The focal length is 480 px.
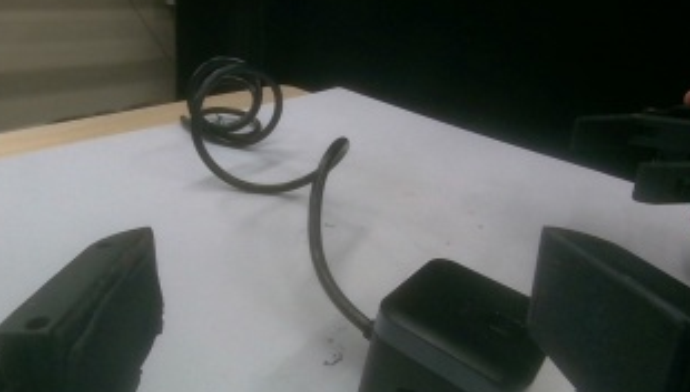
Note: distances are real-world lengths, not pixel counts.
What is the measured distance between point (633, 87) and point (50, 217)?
0.784 m

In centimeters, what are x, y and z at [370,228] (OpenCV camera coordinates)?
(1.8, 2.4, 35.8)

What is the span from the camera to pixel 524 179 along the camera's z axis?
0.501m

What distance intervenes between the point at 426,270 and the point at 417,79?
2.882 ft

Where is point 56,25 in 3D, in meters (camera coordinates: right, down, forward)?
(-0.840, -0.498, 1.356)

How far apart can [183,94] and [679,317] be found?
5.991ft

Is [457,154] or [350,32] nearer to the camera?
[457,154]

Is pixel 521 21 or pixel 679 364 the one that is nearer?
pixel 679 364

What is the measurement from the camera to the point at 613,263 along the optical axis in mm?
84

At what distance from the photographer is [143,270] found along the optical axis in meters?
0.080

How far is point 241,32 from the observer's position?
1518 millimetres

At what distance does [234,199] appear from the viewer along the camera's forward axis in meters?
0.360

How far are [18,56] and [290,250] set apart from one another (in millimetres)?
1391

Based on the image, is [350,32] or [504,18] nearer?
[504,18]

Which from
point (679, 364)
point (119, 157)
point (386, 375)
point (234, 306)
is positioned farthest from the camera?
point (119, 157)

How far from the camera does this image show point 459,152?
535 mm

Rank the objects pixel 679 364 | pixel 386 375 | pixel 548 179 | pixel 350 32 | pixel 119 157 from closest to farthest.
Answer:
pixel 679 364 → pixel 386 375 → pixel 119 157 → pixel 548 179 → pixel 350 32

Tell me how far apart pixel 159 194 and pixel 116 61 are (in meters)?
1.434

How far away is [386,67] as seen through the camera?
3.639 ft

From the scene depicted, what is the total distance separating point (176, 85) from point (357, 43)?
2.764 ft

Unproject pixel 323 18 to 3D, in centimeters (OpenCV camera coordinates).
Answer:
(-5.7, -44.9, 125.4)

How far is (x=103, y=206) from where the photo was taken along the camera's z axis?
1.042 feet

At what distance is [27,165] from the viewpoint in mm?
349
